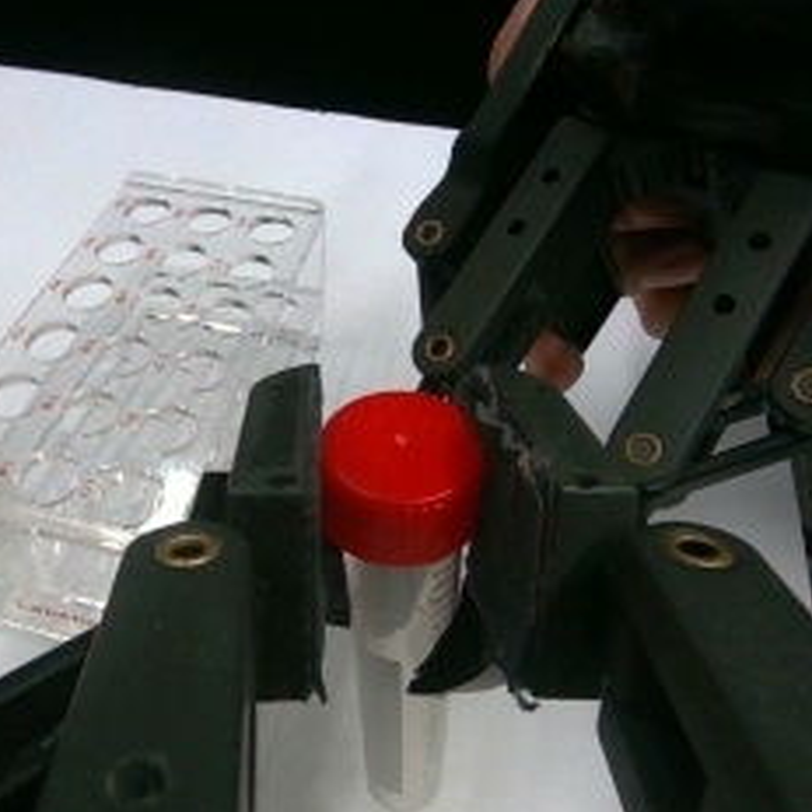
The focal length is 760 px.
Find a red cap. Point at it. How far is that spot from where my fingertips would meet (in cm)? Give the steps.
Where the fingertips would meet: at (390, 457), depth ≈ 11.4 cm
Red cap: at (400, 446), depth ≈ 8.1 cm
Ahead = object depth − fingertip depth = 8.1 − 11.4 = -3.3 cm
Right of the fingertips ≈ -0.2 cm
Down from the fingertips ≈ -0.3 cm
Distance = √(ahead² + right² + down²) = √((-3.3)² + (-0.2)² + (-0.3)²) = 3.3 cm
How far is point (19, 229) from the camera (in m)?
0.39
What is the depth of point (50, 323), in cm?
24.0
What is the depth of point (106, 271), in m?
0.26
